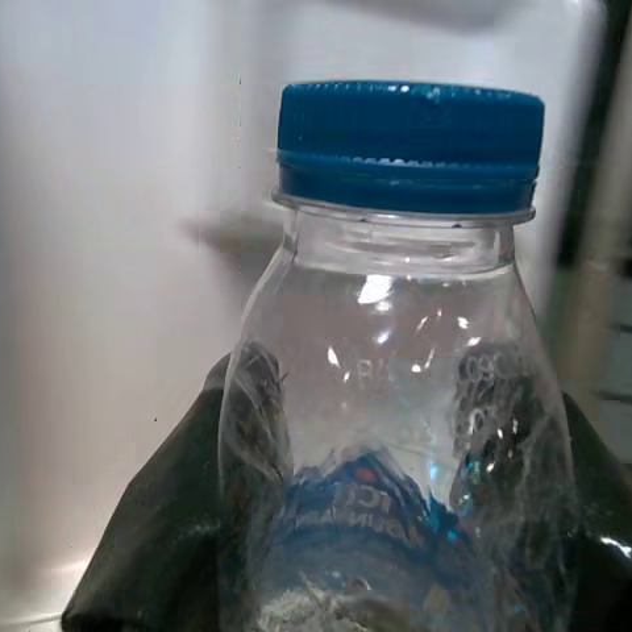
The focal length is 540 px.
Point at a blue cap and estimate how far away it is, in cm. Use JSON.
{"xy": [410, 127], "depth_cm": 5.7}
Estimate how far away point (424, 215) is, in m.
0.062
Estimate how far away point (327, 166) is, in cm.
6.2
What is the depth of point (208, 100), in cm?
22.5
